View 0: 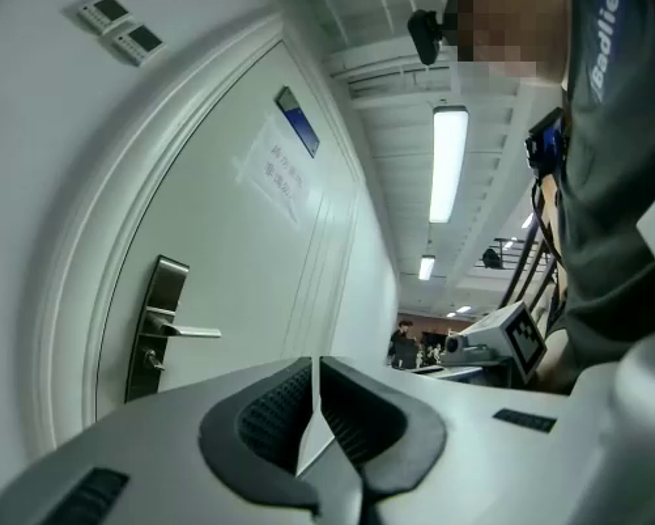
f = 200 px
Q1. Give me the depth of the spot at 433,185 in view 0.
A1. about 55.6 inches

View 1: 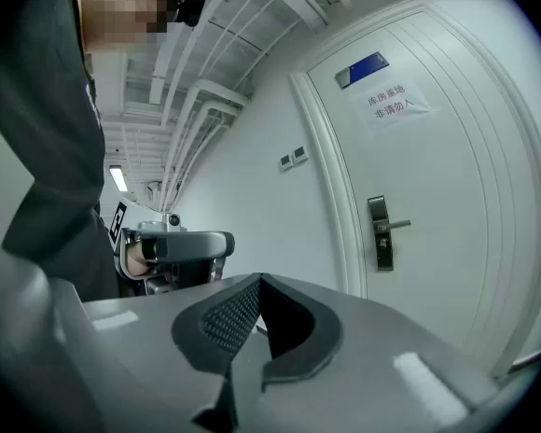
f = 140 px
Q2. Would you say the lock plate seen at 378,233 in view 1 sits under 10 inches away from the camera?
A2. nope

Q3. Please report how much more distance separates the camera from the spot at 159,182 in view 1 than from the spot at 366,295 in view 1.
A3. about 94.2 inches

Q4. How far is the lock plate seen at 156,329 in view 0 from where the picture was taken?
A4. about 11.8 inches

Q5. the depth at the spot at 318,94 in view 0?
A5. about 30.4 inches

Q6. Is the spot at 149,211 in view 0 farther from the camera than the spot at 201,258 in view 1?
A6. yep

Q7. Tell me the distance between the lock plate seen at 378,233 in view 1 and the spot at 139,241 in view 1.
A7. about 30.1 inches

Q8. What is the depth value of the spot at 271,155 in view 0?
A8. about 22.5 inches

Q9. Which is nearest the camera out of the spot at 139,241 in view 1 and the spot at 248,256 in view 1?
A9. the spot at 139,241 in view 1

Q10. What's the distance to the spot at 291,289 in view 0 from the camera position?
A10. about 28.8 inches

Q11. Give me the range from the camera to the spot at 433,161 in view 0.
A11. about 47.5 inches

